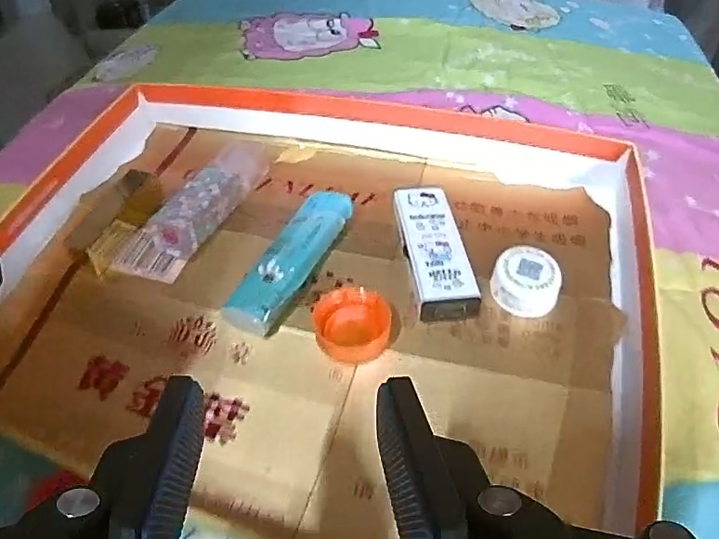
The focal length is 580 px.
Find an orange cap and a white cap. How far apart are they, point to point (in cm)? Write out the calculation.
Orange cap: at (353, 318), depth ≈ 22.3 cm
White cap: at (524, 280), depth ≈ 22.2 cm
Gap across the image ≈ 7.2 cm
Depth gap = 22.3 − 22.2 = 0.1 cm
Straight-line distance = √(gap across the image² + depth gap²) = √(7.2² + 0.1²) = 7.2 cm
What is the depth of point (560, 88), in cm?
36.6
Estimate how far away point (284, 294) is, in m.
0.234
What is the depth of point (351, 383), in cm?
21.4
